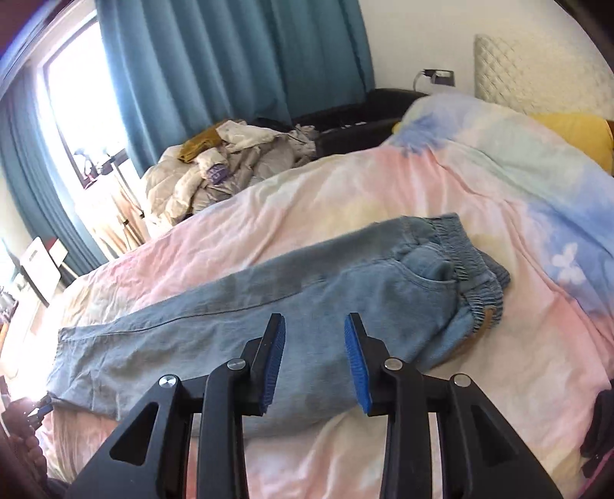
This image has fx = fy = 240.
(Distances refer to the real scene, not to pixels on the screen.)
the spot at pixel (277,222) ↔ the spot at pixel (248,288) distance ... 17.4 centimeters
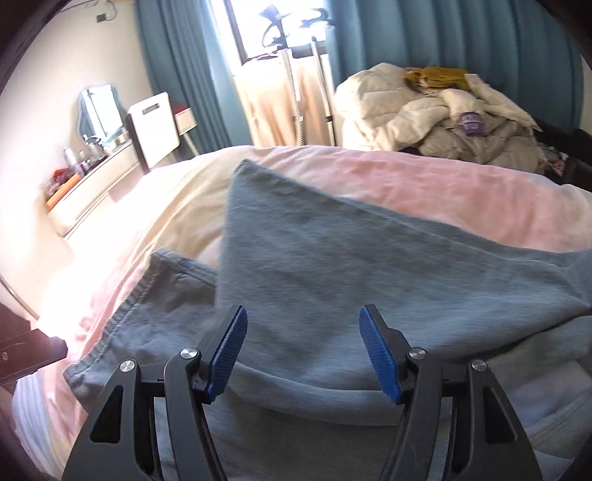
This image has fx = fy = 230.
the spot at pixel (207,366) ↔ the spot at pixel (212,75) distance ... 157.7 centimeters
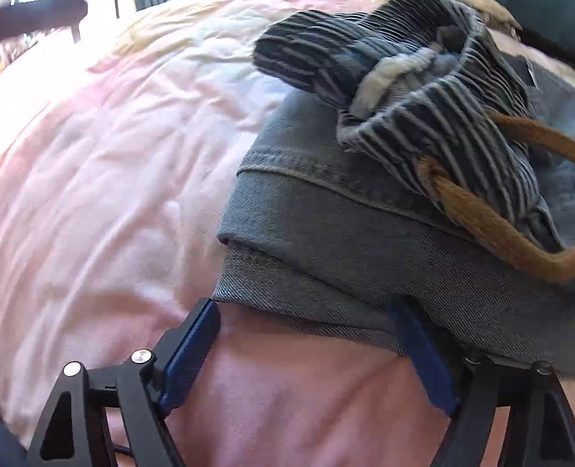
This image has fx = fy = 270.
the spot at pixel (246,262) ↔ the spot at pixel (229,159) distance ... 7.5 centimeters
